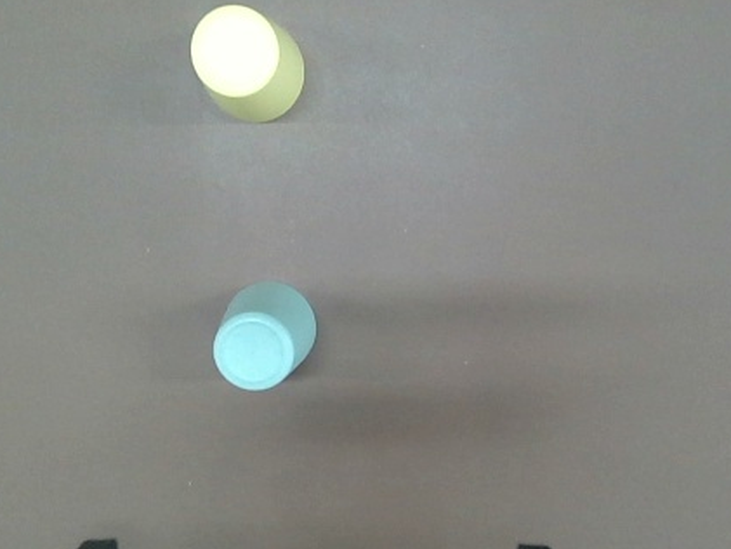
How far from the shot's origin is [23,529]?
57.2 centimetres

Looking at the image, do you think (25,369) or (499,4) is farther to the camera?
(25,369)

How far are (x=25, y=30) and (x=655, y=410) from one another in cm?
58.4

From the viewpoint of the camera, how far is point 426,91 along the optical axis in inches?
20.56

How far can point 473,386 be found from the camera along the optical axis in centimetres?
55.2

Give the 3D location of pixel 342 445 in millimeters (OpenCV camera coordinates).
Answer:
(-19, 145, 560)

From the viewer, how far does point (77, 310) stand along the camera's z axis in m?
0.55

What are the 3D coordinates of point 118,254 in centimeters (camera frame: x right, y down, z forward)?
(-19.7, -1.6, 54.0)

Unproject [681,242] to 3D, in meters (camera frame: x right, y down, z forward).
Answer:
(0.252, -0.025, 0.535)

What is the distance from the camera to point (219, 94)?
1.472 feet

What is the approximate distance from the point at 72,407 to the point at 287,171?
10.55 inches

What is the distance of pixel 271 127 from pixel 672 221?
32.4cm

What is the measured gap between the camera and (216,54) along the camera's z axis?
1.426ft

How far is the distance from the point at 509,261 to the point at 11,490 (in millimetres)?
466

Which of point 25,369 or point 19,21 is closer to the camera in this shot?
point 19,21

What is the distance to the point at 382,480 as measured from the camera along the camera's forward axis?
56.3cm

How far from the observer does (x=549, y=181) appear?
530mm

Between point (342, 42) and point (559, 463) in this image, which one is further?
point (559, 463)

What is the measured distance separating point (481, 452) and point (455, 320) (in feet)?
0.38

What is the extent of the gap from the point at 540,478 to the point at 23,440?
442 mm

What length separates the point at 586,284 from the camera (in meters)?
0.54
